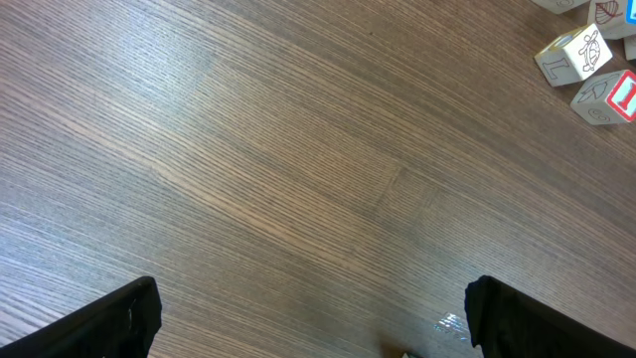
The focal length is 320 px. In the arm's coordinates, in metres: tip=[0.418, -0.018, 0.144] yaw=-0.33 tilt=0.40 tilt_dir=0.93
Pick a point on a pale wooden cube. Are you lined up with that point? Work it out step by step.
Pale wooden cube: pixel (603, 102)
Going straight down, the gripper lands at: (291, 207)
Gap right in the picture ≈ 0.239 m
Gap up in the picture ≈ 0.084 m
Picture right, in the arm's axes = (cos(yaw), sin(yaw)) = (cos(-0.33), sin(-0.33)) = (0.946, -0.324)
Picture up, in the arm's axes = (-sin(yaw), cos(yaw)) = (0.324, 0.946)
Move = gap right · picture right + gap up · picture up = 0.239 · (0.946, -0.324) + 0.084 · (0.324, 0.946) = (0.253, 0.002) m
Target = tip + move = (0.418, -0.018) + (0.253, 0.002) = (0.671, -0.016) m
Distance to move = √(0.253² + 0.002²) = 0.253 m
Lined up (within 0.02 m)? 0.253 ≥ 0.02, so no
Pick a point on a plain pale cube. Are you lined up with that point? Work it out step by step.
Plain pale cube: pixel (577, 53)
Going straight down, the gripper lands at: (291, 207)
Gap right in the picture ≈ 0.208 m
Gap up in the picture ≈ 0.118 m
Picture right, in the arm's axes = (cos(yaw), sin(yaw)) = (cos(-0.33), sin(-0.33)) = (0.946, -0.324)
Picture up, in the arm's axes = (-sin(yaw), cos(yaw)) = (0.324, 0.946)
Move = gap right · picture right + gap up · picture up = 0.208 · (0.946, -0.324) + 0.118 · (0.324, 0.946) = (0.235, 0.044) m
Target = tip + move = (0.418, -0.018) + (0.235, 0.044) = (0.653, 0.026) m
Distance to move = √(0.235² + 0.044²) = 0.239 m
Lined up (within 0.02 m)? 0.239 ≥ 0.02, so no
